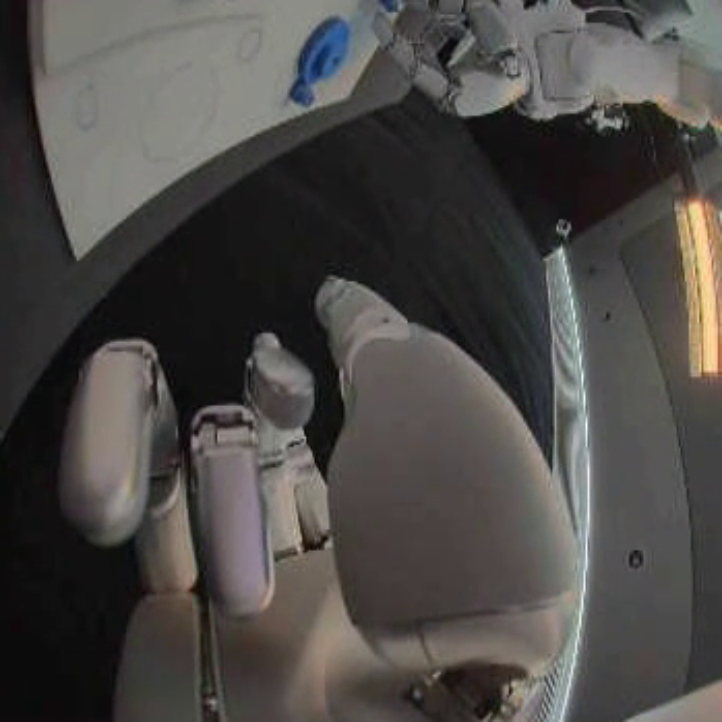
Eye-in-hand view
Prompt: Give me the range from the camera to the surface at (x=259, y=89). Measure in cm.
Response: Around 19 cm.

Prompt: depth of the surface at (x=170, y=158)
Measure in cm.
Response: Around 16 cm.

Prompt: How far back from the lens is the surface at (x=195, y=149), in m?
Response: Around 0.18 m.

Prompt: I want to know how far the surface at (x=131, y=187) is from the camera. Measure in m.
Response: Around 0.14 m.

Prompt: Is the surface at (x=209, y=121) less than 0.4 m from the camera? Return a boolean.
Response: True

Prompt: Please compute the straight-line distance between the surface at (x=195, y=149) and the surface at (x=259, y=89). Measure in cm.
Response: Around 7 cm.

